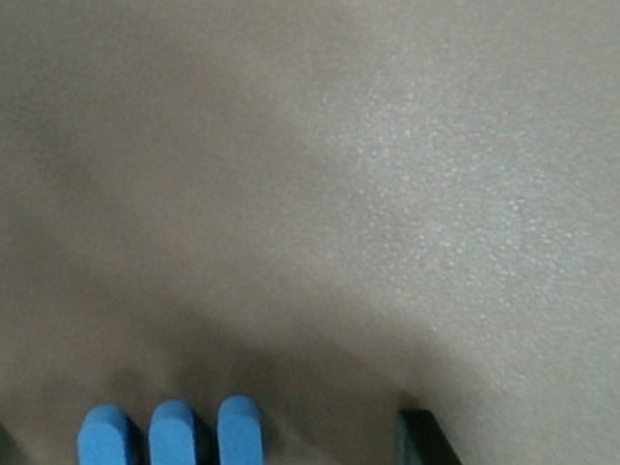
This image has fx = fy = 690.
Query: Can you tell how far pixel <549, 328> is from the camera (centimeters)?
Result: The depth of pixel <549, 328> is 15.0 cm.
Query: Can you tell how far pixel <47, 362> is from the camera (centimeters)?
Result: The depth of pixel <47, 362> is 13.9 cm.
Query: Can you tell how far pixel <79, 399> is from the camera (centimeters)?
Result: The depth of pixel <79, 399> is 14.2 cm.
Query: Can you tell how far pixel <301, 212> is from the camera (centimeters)?
Result: The depth of pixel <301, 212> is 13.9 cm.
Query: Can you tell how far pixel <303, 412> is from the camera (centimeters)?
Result: The depth of pixel <303, 412> is 14.8 cm.
